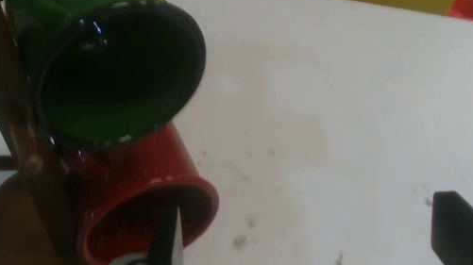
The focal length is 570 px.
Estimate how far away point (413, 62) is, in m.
0.58
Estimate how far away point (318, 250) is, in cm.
46.3
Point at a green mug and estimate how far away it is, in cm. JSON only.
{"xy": [111, 55], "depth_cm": 33.3}
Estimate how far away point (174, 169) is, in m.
0.35
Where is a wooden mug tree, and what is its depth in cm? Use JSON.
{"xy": [24, 234], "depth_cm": 44.6}
